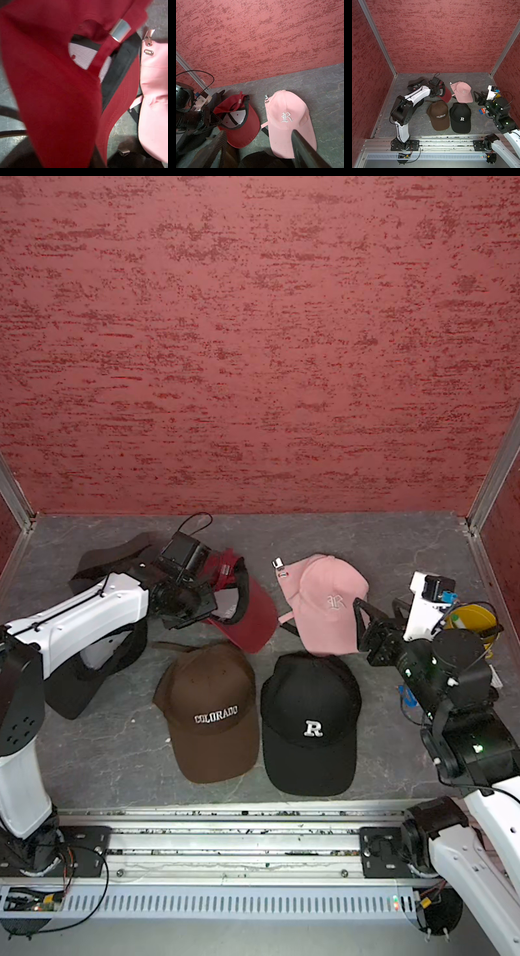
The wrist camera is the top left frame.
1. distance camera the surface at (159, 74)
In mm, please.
230 millimeters
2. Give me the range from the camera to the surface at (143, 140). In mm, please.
249 millimeters
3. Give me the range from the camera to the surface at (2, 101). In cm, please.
14.1 centimeters
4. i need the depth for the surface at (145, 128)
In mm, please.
245 millimeters
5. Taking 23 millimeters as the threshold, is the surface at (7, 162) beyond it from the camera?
Yes
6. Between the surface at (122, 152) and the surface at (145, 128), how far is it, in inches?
3.2 inches
